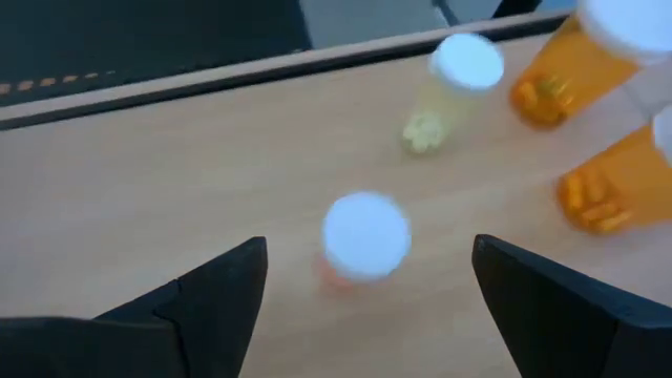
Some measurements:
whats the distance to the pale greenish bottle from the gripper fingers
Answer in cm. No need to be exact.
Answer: ~7 centimetres
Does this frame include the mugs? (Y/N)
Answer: N
